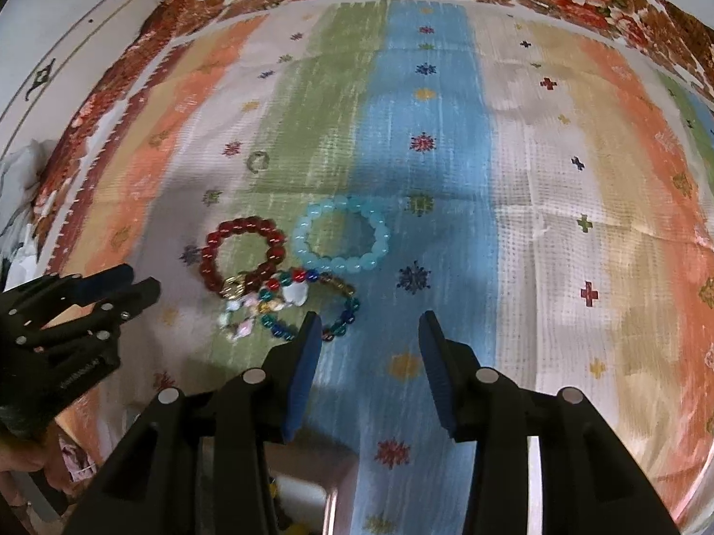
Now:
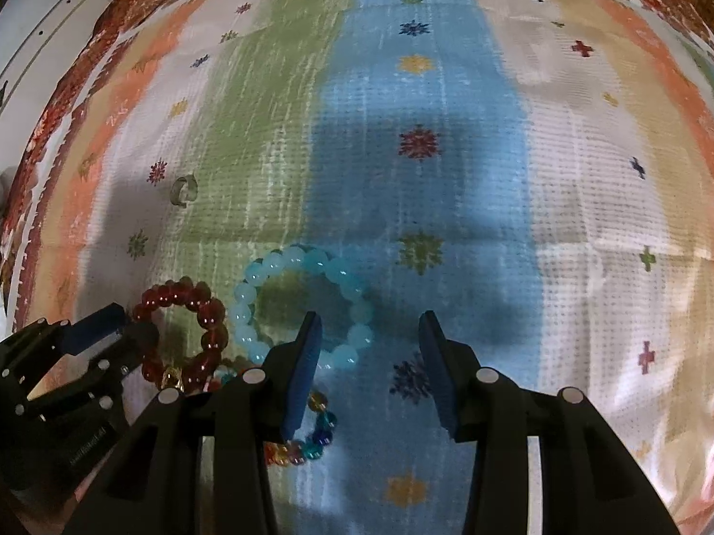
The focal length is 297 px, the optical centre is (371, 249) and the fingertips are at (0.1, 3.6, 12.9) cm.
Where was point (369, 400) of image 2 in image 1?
[382, 291]
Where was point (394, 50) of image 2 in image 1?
[411, 83]
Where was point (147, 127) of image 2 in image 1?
[221, 116]
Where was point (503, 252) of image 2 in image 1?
[472, 207]
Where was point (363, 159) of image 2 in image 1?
[388, 151]
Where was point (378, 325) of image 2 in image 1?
[391, 243]
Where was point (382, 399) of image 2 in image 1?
[391, 291]
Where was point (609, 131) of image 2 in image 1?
[557, 140]
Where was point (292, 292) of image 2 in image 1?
[337, 223]
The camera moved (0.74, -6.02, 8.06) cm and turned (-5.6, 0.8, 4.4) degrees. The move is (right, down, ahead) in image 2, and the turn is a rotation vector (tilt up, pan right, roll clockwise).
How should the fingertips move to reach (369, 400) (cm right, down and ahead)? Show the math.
Match in image 1: (382, 291)
Lens distortion: too large to triangulate
Depth by eye ≈ 12.2 cm
Right of the camera ≈ -0.1 cm
Down from the camera ≈ 6.9 cm
From the fingertips = (right, down, depth) − fingertips = (-0.1, 6.9, 12.2) − (0.1, 3.6, 12.9) = (-0.2, 3.3, -0.7) cm
If I closed now, would that point be between the fingertips? no
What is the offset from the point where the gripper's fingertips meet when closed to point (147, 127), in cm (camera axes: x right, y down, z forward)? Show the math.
Match in image 1: (221, 116)
Lens distortion: too large to triangulate
Depth by eye ≈ 19.2 cm
Right of the camera ≈ -20.1 cm
Down from the camera ≈ -11.0 cm
From the fingertips = (right, down, depth) − fingertips = (-20.1, -11.0, 19.2) − (0.1, 3.6, 12.9) = (-20.2, -14.6, 6.3) cm
If I closed now, would that point be between the fingertips? no
